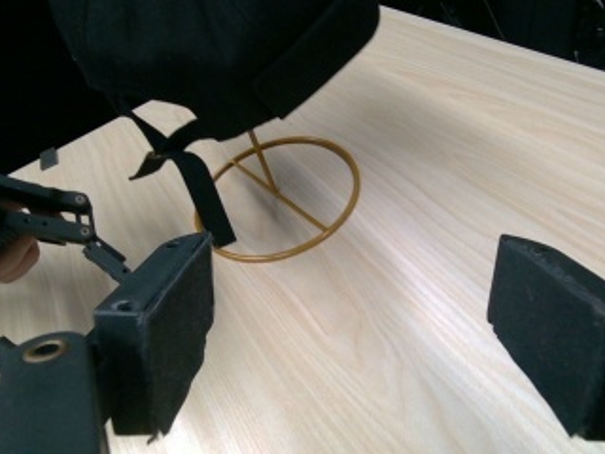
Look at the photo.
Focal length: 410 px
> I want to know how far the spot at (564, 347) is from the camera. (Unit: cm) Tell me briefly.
Along the camera's viewing axis, the spot at (564, 347) is 7.2 cm out.
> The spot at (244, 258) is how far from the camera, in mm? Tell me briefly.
Along the camera's viewing axis, the spot at (244, 258) is 343 mm out.
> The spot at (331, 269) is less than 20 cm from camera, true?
No.
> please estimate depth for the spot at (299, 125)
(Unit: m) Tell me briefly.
The spot at (299, 125) is at a depth of 0.456 m.
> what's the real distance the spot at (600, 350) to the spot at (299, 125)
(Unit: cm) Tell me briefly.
The estimated distance from the spot at (299, 125) to the spot at (600, 350) is 41.6 cm.
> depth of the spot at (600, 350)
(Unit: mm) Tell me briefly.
Along the camera's viewing axis, the spot at (600, 350) is 64 mm out.
